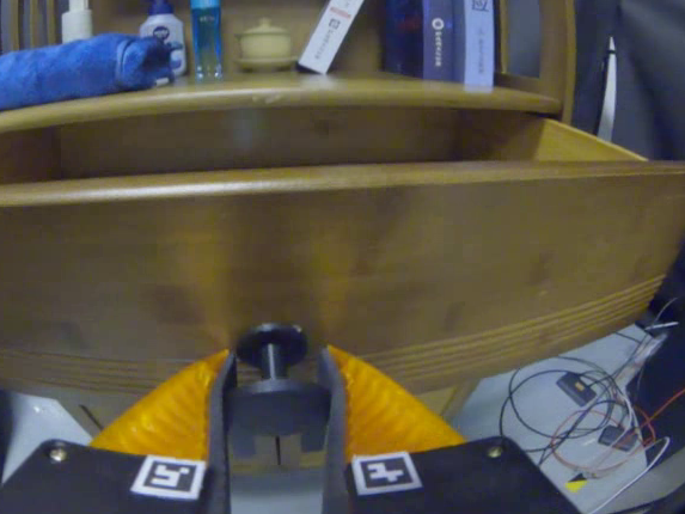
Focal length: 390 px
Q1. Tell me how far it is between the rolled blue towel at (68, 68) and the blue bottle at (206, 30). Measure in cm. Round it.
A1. The rolled blue towel at (68, 68) and the blue bottle at (206, 30) sit about 24 centimeters from each other.

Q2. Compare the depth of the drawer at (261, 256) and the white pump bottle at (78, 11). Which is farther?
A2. When the drawer at (261, 256) and the white pump bottle at (78, 11) are compared by camera distance, the farther is the white pump bottle.

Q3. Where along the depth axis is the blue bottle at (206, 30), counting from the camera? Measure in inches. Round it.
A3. The camera is separated from the blue bottle at (206, 30) by 16 inches.

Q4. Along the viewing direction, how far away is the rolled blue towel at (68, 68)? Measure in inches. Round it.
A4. In camera coordinates, the rolled blue towel at (68, 68) has a depth of 9 inches.

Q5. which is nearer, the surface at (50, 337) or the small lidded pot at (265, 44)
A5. Of the two, the surface at (50, 337) and the small lidded pot at (265, 44), the one nearest the camera is the surface at (50, 337).

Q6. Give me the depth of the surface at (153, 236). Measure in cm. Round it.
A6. The depth of the surface at (153, 236) is 11 centimeters.

